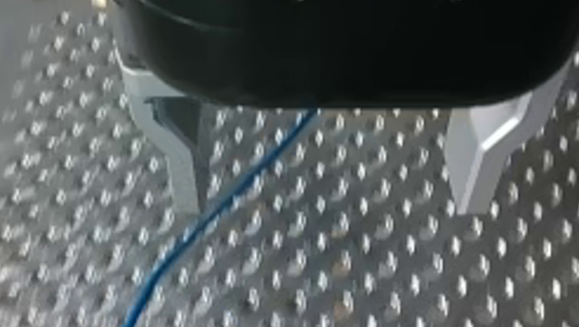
From the camera's point of view, is point column 333, row 224 more than 78cm away? True or false? false
Tell me how far into the scene point column 347, row 132 sits, measured from the camera. In cm, please. Tell me briefly. Maybe 35.8cm.
Is the camera more than 70cm away from point column 52, row 241? True or false? false
What depth would a depth sensor at the camera report for point column 380, row 210? In cm, please. Tell me briefly. I'd estimate 33.2cm.
Point column 340, row 151 is how far from the camera? In cm, please. Tell me briefly. Around 35.2cm.
